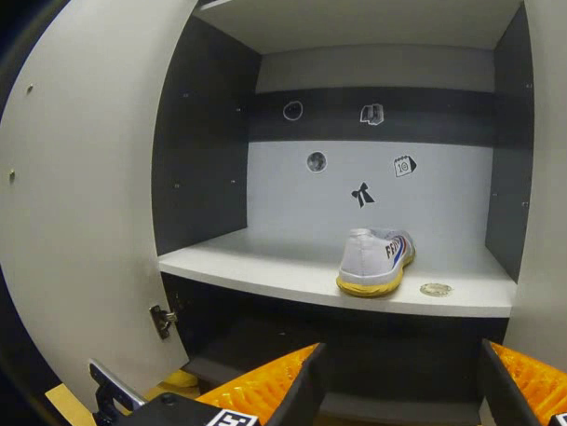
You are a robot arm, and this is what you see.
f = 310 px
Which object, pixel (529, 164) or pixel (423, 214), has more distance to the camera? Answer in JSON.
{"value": "pixel (423, 214)"}
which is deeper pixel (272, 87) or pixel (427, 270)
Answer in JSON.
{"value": "pixel (272, 87)"}
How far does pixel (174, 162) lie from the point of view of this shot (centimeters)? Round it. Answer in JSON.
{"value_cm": 45}
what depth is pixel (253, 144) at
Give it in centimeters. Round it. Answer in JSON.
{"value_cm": 62}
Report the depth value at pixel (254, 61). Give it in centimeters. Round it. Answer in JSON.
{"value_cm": 58}
